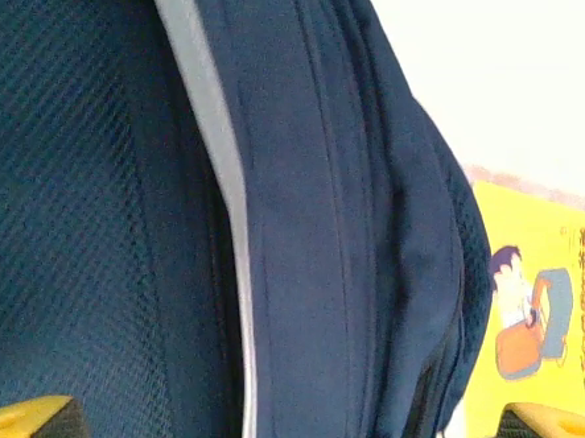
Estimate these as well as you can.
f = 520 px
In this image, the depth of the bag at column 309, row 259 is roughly 5.9 in.
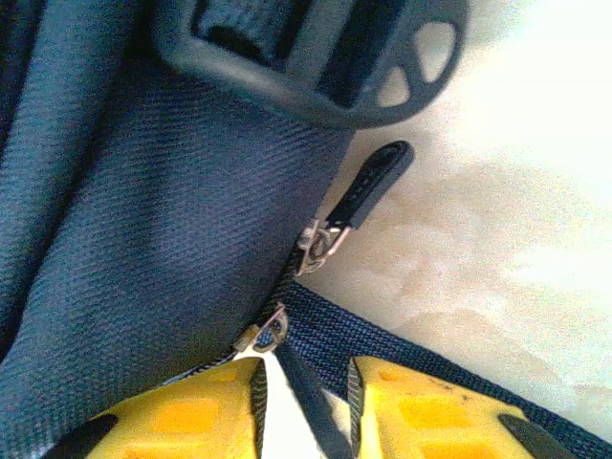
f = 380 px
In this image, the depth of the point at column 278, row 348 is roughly 4.0 in.
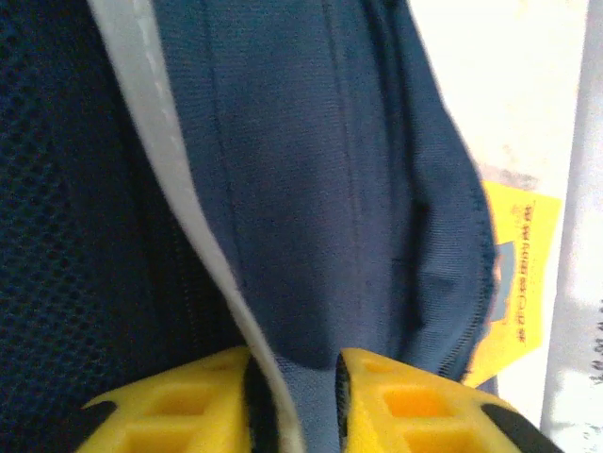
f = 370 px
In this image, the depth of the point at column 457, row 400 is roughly 2.6 in.
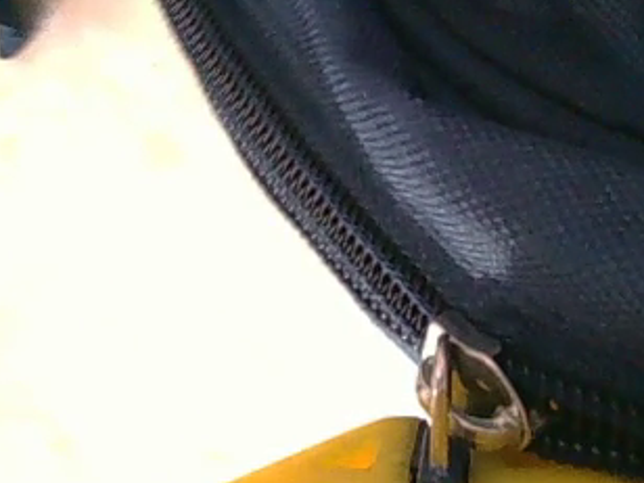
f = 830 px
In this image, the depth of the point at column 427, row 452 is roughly 3.2 in.
